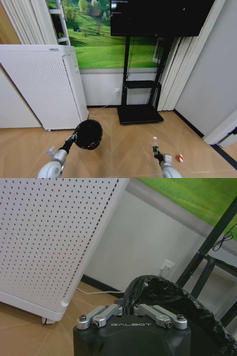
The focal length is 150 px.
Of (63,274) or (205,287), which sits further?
(205,287)

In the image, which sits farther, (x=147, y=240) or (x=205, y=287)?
(x=205, y=287)

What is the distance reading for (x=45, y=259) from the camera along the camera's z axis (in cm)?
48.8

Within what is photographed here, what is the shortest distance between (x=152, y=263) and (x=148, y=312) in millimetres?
918

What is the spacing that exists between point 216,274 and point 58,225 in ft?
3.81

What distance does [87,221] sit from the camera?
1.497ft

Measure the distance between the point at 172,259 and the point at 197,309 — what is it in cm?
84.0

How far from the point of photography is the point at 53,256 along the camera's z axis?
0.49m

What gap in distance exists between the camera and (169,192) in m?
0.92

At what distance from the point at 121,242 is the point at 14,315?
2.353 ft

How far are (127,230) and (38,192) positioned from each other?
0.64m

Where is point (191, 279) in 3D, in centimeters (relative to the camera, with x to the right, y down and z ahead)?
(55.4, 7.9, 112.1)

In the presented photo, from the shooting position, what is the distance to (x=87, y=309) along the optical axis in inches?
33.07

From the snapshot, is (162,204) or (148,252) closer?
(162,204)

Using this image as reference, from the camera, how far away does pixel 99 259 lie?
41.08 inches

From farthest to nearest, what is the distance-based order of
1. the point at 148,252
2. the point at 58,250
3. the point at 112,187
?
the point at 148,252 → the point at 58,250 → the point at 112,187

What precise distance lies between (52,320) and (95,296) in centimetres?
43.2

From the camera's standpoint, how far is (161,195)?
922 millimetres

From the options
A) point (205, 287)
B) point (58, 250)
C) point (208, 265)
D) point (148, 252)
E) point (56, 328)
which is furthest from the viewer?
point (205, 287)

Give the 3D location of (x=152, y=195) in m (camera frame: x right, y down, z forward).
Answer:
(0.211, -0.468, 0.921)

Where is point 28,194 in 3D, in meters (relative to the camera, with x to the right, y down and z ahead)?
(-0.267, -0.222, 0.424)

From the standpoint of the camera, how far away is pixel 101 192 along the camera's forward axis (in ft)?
1.42

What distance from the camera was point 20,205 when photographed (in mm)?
433
